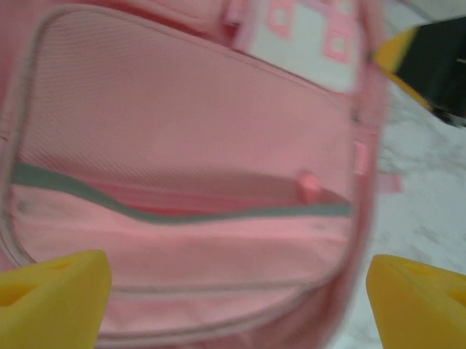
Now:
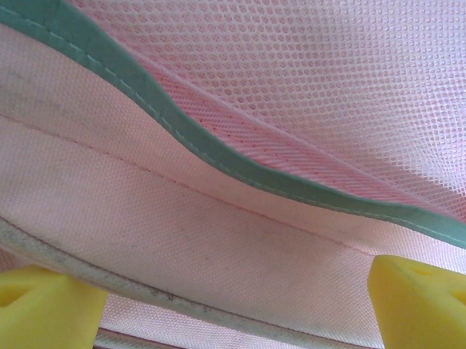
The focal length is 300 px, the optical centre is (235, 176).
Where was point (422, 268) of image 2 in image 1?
on the gripper
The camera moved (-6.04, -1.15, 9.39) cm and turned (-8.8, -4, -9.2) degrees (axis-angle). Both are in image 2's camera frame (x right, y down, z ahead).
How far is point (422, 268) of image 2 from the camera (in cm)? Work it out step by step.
In image 1: it moves with the camera, so can't triangulate
Depth by eye ~ 8.0 cm
